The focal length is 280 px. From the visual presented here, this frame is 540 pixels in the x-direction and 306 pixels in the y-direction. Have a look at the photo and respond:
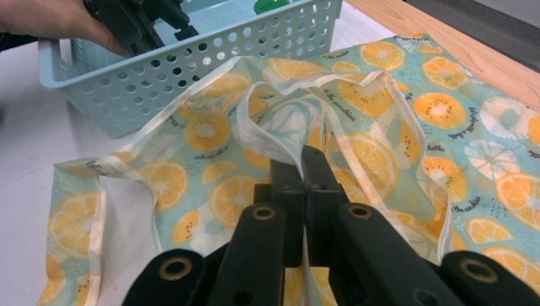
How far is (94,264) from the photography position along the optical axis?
205mm

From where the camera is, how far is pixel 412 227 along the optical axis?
21.0cm

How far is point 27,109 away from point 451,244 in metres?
0.456

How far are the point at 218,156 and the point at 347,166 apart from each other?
0.387ft

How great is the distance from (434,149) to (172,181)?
0.790 feet

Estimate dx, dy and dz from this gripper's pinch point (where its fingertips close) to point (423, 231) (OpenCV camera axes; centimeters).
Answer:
(10.8, 5.3, 9.6)

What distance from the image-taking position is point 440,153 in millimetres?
248

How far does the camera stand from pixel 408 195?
22.2 centimetres

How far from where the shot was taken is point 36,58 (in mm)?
385

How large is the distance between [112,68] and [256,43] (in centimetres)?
13.3

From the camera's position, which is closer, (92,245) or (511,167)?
(92,245)

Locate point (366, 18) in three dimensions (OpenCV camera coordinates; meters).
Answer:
(0.138, -0.192, 0.393)

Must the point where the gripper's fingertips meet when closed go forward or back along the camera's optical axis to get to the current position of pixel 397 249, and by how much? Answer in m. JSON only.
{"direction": "back", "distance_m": 0.052}

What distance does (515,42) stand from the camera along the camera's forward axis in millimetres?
1325

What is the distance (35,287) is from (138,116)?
0.163 meters

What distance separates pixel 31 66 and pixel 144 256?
0.339 m

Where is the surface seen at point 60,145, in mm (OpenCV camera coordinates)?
(-221, -7, 291)

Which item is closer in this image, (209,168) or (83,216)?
(83,216)

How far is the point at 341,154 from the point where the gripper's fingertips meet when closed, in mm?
123

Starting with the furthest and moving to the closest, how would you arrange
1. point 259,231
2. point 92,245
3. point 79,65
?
point 79,65 > point 92,245 > point 259,231

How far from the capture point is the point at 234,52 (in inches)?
10.82

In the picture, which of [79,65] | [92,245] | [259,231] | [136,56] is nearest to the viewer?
[259,231]

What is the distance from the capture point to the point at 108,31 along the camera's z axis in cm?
26.3

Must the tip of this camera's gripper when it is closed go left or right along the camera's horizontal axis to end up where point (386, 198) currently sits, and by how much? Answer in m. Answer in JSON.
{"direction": "right", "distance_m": 0.085}

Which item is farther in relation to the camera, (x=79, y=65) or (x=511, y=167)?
(x=79, y=65)

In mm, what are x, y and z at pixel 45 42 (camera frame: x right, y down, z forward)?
(-207, -102, 254)

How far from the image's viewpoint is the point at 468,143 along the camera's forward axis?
251 mm
